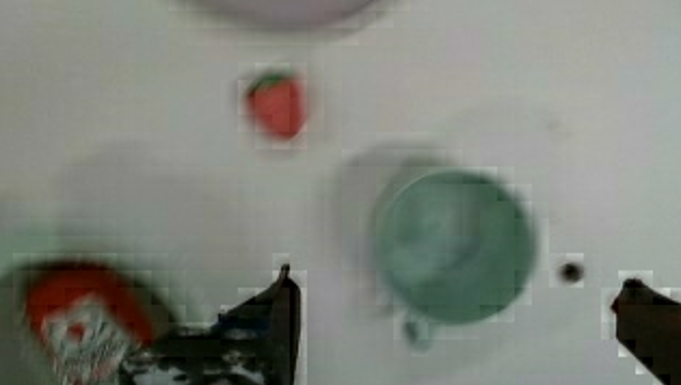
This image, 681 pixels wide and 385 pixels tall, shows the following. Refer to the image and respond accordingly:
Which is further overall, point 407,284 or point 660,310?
point 407,284

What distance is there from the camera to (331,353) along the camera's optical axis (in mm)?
527

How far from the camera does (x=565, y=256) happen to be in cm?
52.2

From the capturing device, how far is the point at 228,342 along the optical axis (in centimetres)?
12.0

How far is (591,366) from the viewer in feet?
1.702

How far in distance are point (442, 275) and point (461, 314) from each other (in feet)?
0.106

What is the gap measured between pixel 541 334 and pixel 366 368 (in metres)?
0.137

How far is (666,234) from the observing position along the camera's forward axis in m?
0.518

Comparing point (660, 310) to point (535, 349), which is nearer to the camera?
point (660, 310)

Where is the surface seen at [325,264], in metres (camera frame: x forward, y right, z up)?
(0.530, -0.012, -0.057)

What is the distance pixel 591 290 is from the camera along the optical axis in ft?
1.710

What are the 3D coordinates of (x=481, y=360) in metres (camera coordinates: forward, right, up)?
(0.522, 0.109, -0.129)

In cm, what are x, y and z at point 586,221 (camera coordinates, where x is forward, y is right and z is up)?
(52.1, 19.0, -2.2)

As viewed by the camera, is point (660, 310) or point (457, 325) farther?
point (457, 325)

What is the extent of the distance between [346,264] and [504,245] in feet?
0.401

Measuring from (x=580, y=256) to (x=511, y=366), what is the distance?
10.0 cm

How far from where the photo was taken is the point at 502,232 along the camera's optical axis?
20.25 inches

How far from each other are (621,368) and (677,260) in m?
0.093

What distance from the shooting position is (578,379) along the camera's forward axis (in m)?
0.519

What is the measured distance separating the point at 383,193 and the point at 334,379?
0.494ft

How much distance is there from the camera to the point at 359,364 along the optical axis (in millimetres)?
526
